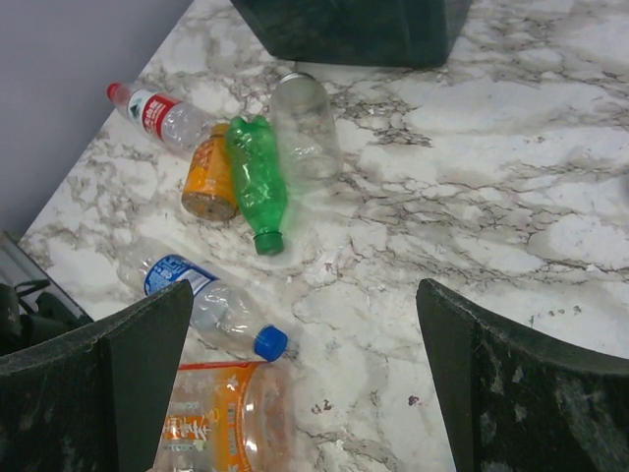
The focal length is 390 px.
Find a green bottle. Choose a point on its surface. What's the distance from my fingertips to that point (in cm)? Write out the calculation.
Where the fingertips would meet: pixel (302, 289), depth ≈ 14.9 cm
Green bottle: pixel (252, 147), depth ≈ 42.7 cm
Ahead = object depth − fingertip depth = 42.7 − 14.9 = 27.8 cm
Right of the fingertips ≈ -6.7 cm
Down from the fingertips ≈ -12.1 cm
Total distance = √(ahead² + right² + down²) = √(27.8² + (-6.7)² + (-12.1)²) = 31.1 cm
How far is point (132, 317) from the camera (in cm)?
10.6
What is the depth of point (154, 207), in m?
0.54
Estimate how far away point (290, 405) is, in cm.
36.8
